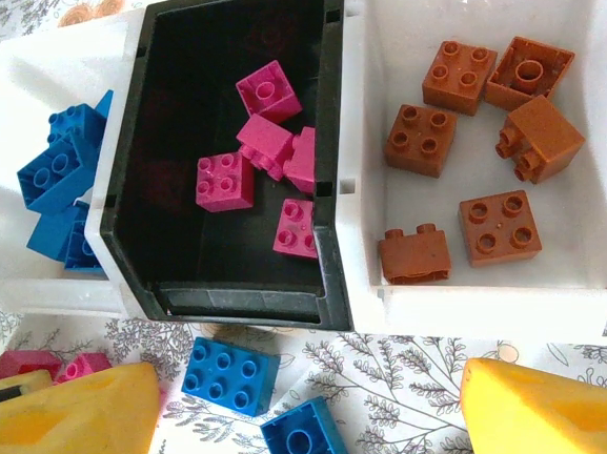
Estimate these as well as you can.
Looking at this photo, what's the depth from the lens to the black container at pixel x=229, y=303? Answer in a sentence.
Relative to the camera, the black container at pixel x=229, y=303 sits at a depth of 0.215 m.
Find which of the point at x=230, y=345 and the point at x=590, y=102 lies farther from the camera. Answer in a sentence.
For the point at x=230, y=345 versus the point at x=590, y=102, the deeper object is the point at x=230, y=345.
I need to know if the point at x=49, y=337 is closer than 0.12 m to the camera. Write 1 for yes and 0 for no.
0
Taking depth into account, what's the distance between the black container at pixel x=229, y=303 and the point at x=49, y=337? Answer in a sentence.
The black container at pixel x=229, y=303 and the point at x=49, y=337 are 0.172 m apart.
